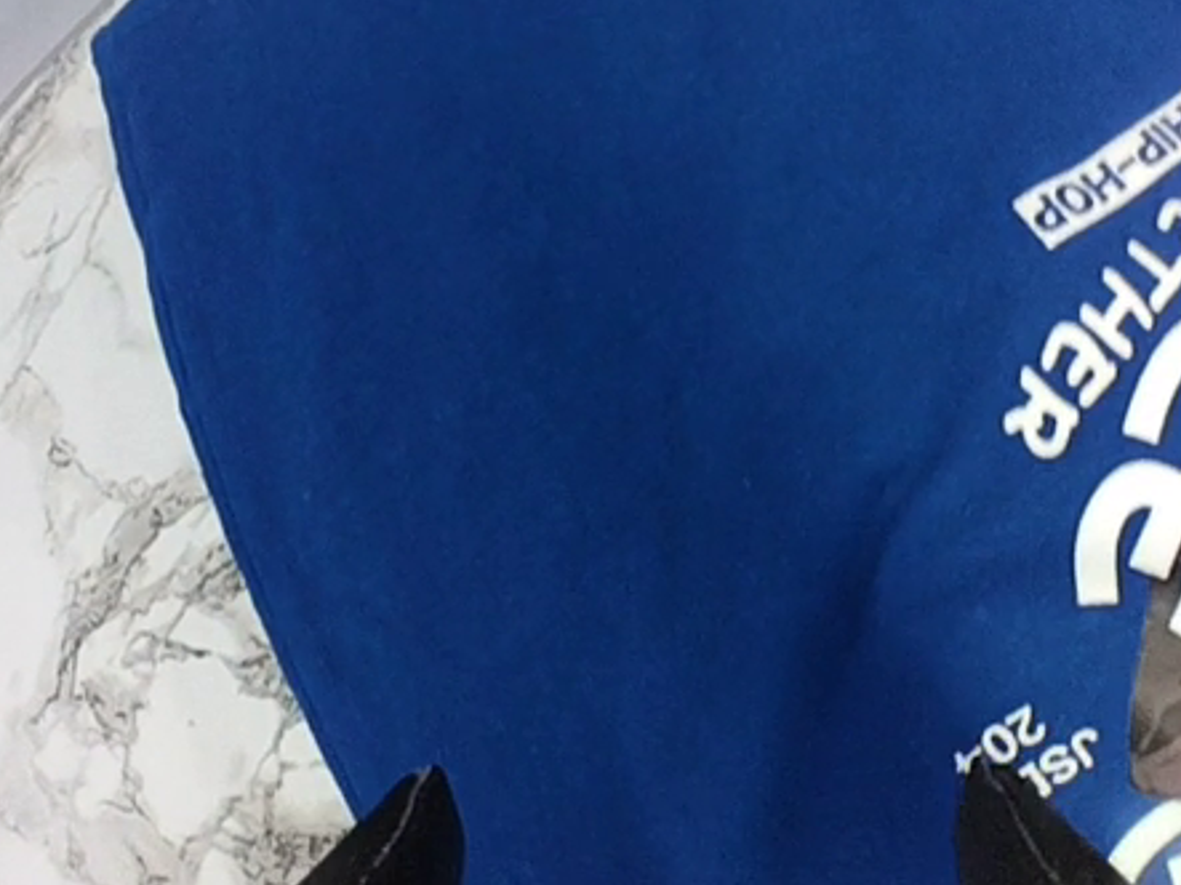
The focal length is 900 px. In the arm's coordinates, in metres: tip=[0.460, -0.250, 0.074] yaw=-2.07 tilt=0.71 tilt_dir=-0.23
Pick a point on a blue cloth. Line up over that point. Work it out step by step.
Blue cloth: at (585, 142)
Where the gripper would land: (784, 732)
Gap right in the image ~ -0.039 m
Gap up in the image ~ 0.119 m
Image right, in the arm's axes = (cos(yaw), sin(yaw)) = (cos(-2.07), sin(-2.07)) = (-0.479, -0.878)
Image up, in the arm's axes = (-sin(yaw), cos(yaw)) = (0.878, -0.479)
Move = gap right * image right + gap up * image up = -0.039 * (-0.479, -0.878) + 0.119 * (0.878, -0.479) = (0.123, -0.023) m
New position = tip + move = (0.460, -0.250) + (0.123, -0.023) = (0.583, -0.273) m
Distance to move = sqrt(0.123**2 + (-0.023)**2) = 0.125 m
Lined up before moving (within 0.02 m)? 0.125 >= 0.02, so no
